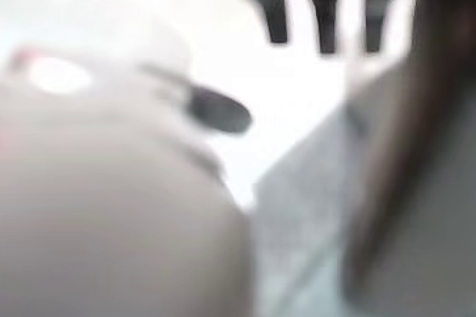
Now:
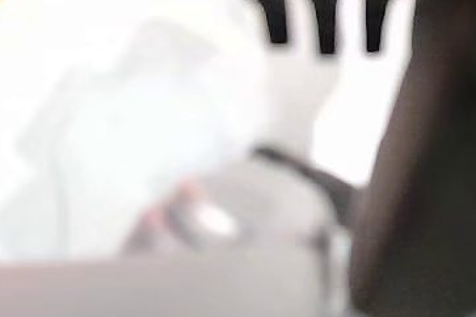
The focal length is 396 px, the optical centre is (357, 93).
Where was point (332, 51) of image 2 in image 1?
on the gripper
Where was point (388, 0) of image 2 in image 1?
on the gripper
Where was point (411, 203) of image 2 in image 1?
on the gripper
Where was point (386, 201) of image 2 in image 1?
on the gripper
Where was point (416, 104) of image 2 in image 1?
on the gripper
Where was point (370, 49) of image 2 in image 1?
on the gripper
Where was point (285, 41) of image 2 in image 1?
on the gripper
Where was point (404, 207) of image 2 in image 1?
on the gripper
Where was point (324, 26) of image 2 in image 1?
on the gripper
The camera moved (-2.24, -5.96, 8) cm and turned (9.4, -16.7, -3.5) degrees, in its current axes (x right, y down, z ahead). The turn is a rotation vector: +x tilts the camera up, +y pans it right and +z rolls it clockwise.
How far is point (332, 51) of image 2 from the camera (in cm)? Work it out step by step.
In image 1: it moves with the camera, so can't triangulate
Depth by eye ≈ 20.2 cm
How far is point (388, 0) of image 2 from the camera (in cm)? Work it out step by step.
In image 1: it moves with the camera, so can't triangulate
Depth by eye ≈ 15.4 cm
